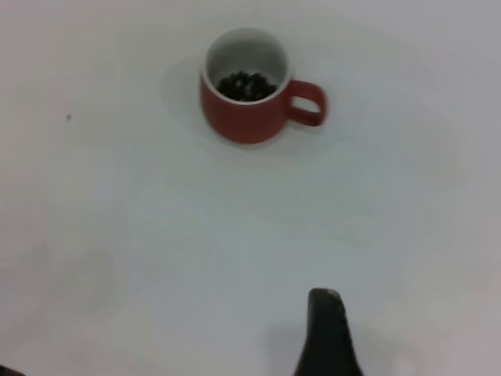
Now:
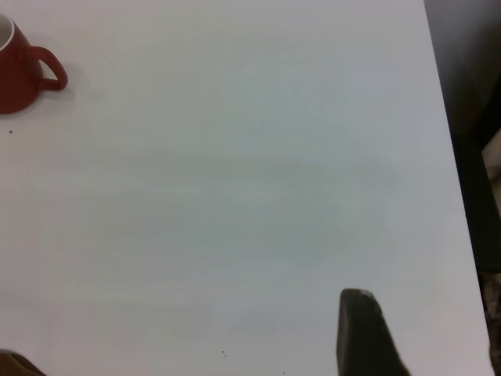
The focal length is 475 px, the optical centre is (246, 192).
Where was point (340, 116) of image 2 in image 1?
[442, 185]
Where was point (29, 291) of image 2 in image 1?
[53, 315]
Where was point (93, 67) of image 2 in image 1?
[169, 52]
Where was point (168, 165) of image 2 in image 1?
[226, 201]
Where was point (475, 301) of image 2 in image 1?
out of view
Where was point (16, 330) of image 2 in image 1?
[33, 355]
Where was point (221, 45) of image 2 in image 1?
[323, 53]
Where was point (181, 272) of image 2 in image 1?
[212, 337]
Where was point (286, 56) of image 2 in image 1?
[399, 85]
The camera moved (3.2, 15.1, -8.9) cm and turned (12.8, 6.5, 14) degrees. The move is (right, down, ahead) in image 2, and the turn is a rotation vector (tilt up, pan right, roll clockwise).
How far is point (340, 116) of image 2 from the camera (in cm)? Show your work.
Same point in image 1: (442, 185)
Lens distortion: small
Corrected for the turn = (442, 185) rotated by (-12.8, -6.5, -14) degrees = (389, 250)
Parallax in y = 250 - 116 = 134 px
Pixels from centre = 250 - 192 = 58 px
Depth = (focal length * move down - pixels from centre * move ahead) / parallax = (475 * 15.1 - 58 * (-8.9)) / 134 = (7172.5 - (-516.2)) / 134 = 7688.7 / 134 = 57.4 cm
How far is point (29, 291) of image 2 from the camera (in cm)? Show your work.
Same point in image 1: (53, 315)
Lens distortion: small
Corrected for the turn = (53, 315) rotated by (-12.8, -6.5, -14) degrees = (19, 507)
Parallax in y = 507 - 291 = 216 px
Pixels from centre = 507 - 192 = 315 px
Depth = (focal length * move down - pixels from centre * move ahead) / parallax = (475 * 15.1 - 315 * (-8.9)) / 216 = (7172.5 - (-2803.5)) / 216 = 9976 / 216 = 46.2 cm
